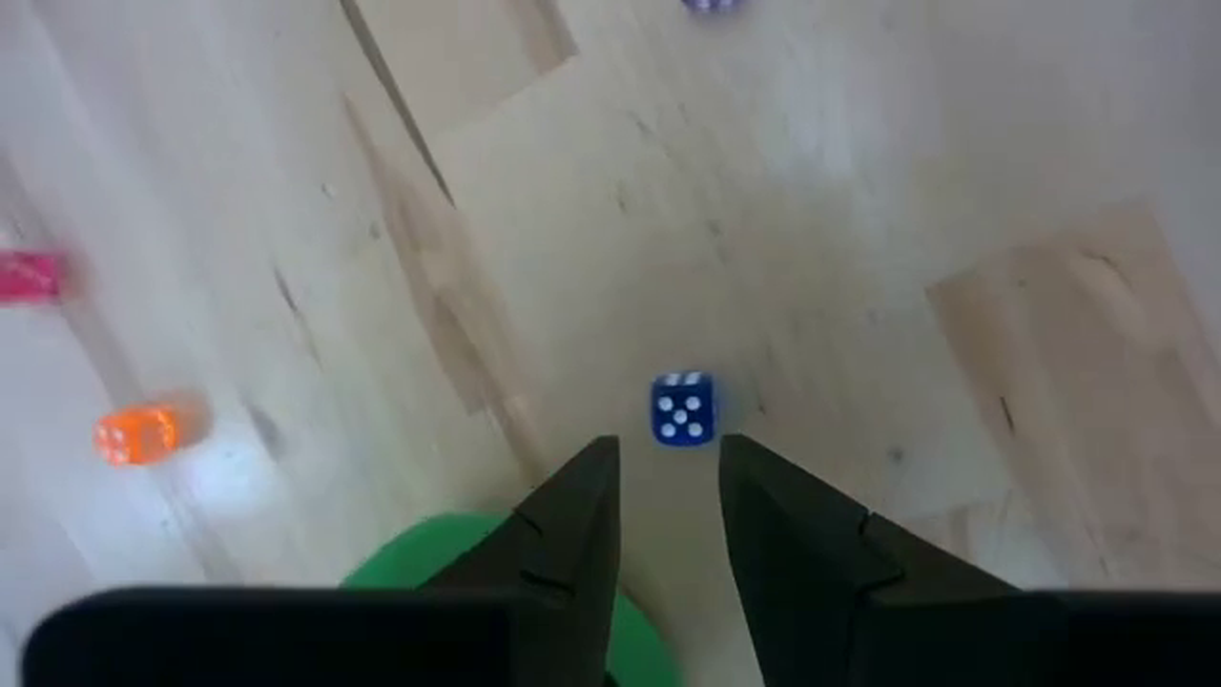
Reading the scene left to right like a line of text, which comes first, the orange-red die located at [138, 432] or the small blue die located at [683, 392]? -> the orange-red die
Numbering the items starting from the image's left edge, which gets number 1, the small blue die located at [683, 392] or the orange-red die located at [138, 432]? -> the orange-red die
